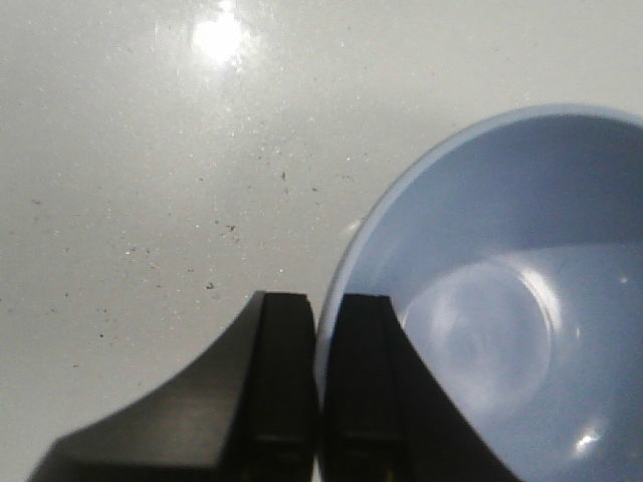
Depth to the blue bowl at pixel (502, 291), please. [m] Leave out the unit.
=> 0.171
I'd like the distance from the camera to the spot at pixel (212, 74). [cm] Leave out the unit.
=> 19.6
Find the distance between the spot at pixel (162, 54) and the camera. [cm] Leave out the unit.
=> 19.6
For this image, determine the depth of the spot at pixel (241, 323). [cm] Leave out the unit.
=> 9.9
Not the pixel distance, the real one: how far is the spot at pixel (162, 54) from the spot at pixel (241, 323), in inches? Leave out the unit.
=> 5.4
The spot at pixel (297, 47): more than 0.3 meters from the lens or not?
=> Nope.
